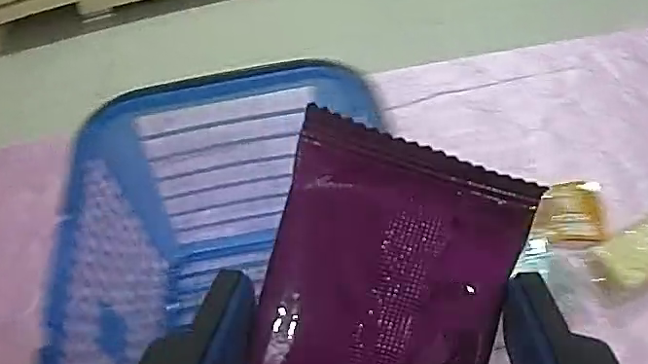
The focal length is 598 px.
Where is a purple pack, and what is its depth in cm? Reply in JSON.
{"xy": [379, 330], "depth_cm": 10.9}
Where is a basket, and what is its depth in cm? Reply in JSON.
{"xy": [103, 252], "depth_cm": 30.9}
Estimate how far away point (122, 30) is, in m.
1.543
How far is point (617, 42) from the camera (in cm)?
60.8
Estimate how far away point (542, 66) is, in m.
0.576
